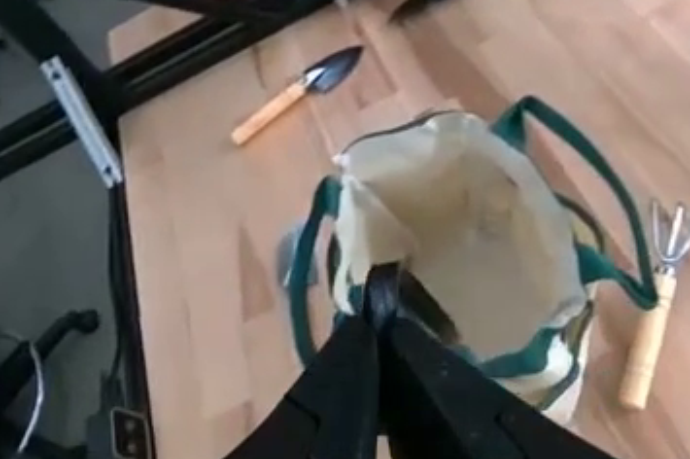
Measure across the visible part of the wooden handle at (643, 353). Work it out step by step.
Actual size ~ 9.5 cm
Edge pixels: (630, 408), (664, 274)
Apparent size = sqrt((664 - 630)**2 + (408 - 274)**2) = 138 px
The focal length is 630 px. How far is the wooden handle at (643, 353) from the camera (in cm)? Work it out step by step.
Distance from the camera = focal length * actual size / apparent size = 630 * 9.5 / 138 = 43.4 cm
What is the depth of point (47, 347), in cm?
173.9
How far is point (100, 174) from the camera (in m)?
0.729
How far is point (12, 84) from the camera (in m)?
2.599
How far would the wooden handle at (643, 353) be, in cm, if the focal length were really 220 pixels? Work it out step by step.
Distance from the camera = focal length * actual size / apparent size = 220 * 9.5 / 138 = 15.1 cm
